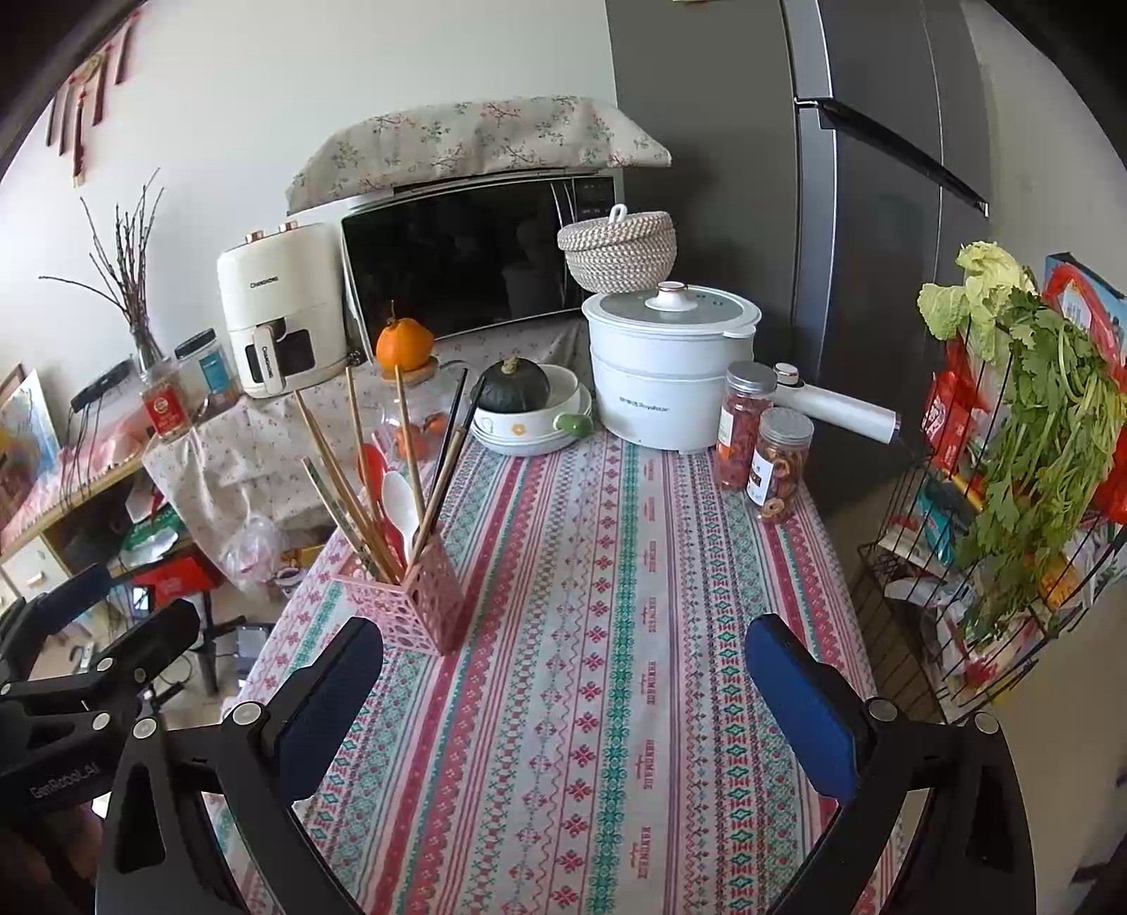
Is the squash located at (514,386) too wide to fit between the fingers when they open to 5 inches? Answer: No
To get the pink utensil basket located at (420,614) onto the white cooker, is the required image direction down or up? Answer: Up
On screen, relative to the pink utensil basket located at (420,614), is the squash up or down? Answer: Up
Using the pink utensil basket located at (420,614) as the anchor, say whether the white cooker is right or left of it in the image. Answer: Right
